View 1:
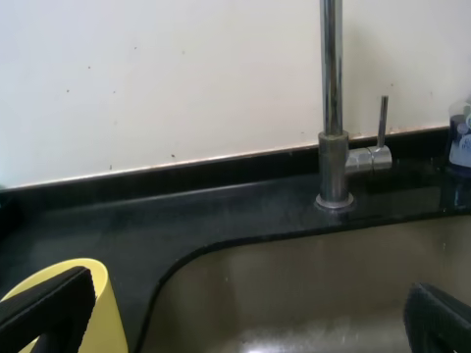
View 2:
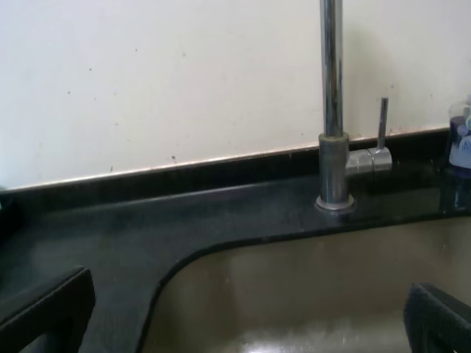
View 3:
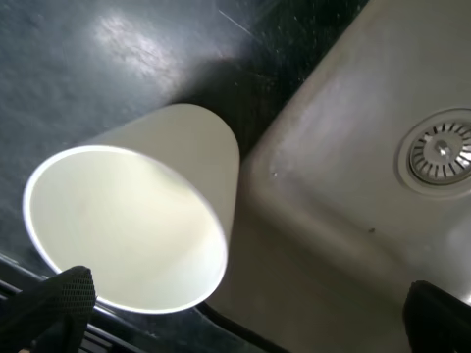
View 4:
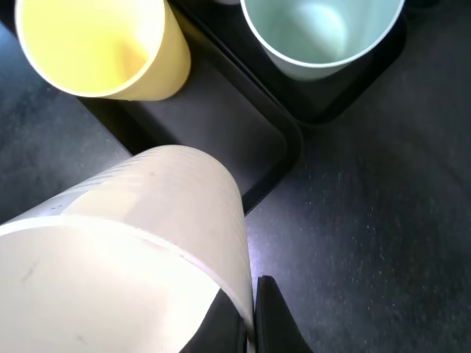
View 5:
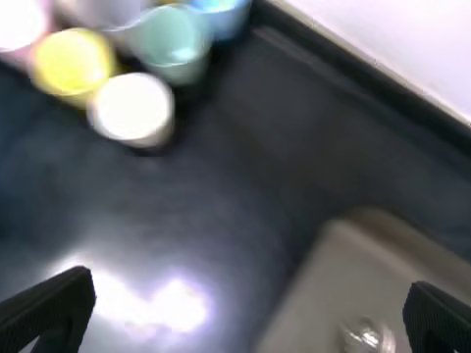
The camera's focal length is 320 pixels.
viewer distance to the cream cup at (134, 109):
358mm
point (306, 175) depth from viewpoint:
440mm
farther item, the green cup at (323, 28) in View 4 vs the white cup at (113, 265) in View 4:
the green cup
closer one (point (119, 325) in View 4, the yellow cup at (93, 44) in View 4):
point (119, 325) in View 4
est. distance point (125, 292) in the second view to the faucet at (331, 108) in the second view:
309mm
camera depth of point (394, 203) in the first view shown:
404mm
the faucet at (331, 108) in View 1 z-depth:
375mm
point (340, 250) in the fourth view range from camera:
233mm
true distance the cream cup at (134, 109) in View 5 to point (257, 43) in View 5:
211mm
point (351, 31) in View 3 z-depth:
148mm
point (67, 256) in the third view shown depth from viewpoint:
125mm
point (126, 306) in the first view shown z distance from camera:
324mm
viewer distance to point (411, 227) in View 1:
379mm
